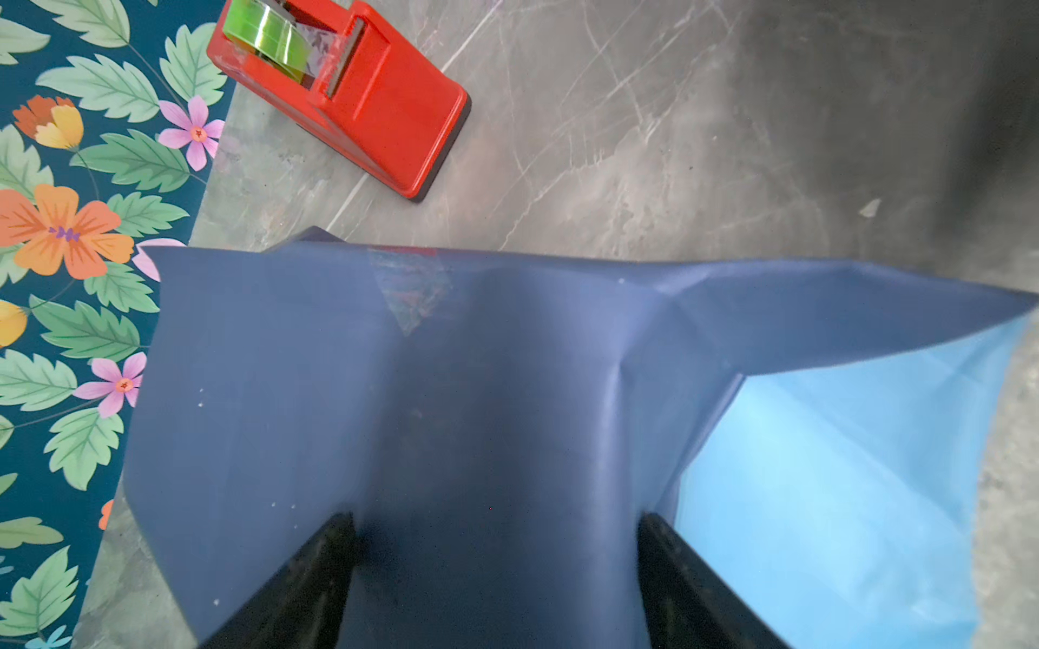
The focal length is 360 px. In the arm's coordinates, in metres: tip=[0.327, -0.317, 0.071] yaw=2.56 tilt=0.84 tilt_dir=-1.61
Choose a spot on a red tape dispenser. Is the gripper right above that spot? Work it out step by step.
Red tape dispenser: pixel (355, 100)
Going straight down, the gripper lands at: (495, 538)
Error right in the image ≈ -0.068 m
Error up in the image ≈ 0.155 m
Image right, in the arm's axes = (cos(yaw), sin(yaw)) = (cos(2.56), sin(2.56)) = (-0.836, 0.549)
Image up, in the arm's axes = (-sin(yaw), cos(yaw)) = (-0.549, -0.836)
Move = error right · image right + error up · image up = -0.068 · (-0.836, 0.549) + 0.155 · (-0.549, -0.836) = (-0.028, -0.167) m
New position = tip + move = (0.327, -0.317) + (-0.028, -0.167) = (0.299, -0.484) m
Length of the move = √((-0.028)² + (-0.167)²) = 0.169 m
Lined up (within 0.02 m)? 0.169 ≥ 0.02, so no
